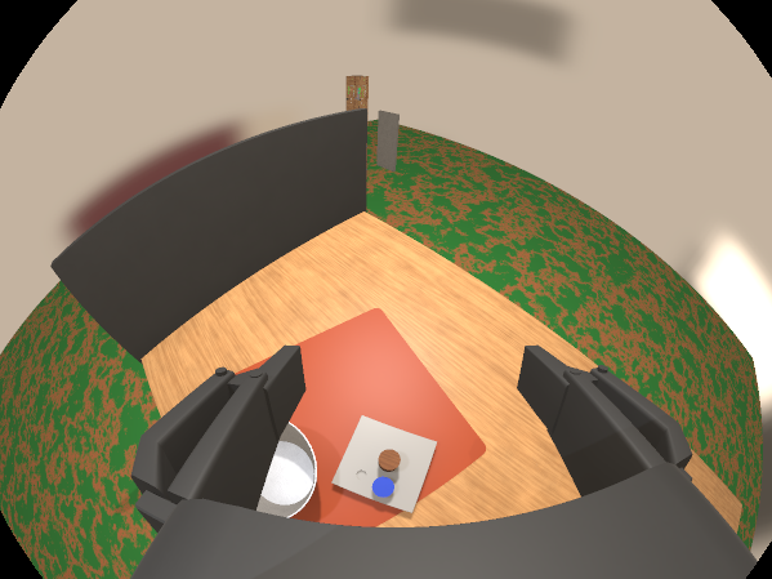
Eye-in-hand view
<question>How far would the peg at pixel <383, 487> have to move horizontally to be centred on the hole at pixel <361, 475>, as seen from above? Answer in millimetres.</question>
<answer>41</answer>
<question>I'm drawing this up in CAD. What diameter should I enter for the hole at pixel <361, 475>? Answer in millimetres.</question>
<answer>18</answer>
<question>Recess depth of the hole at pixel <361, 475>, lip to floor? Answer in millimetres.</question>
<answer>5</answer>
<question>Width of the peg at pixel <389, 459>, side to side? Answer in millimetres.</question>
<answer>35</answer>
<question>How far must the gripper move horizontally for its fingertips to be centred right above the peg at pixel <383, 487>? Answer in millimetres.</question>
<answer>45</answer>
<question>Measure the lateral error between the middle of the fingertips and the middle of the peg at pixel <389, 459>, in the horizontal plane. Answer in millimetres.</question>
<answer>3</answer>
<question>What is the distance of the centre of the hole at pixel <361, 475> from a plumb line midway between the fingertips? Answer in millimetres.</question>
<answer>49</answer>
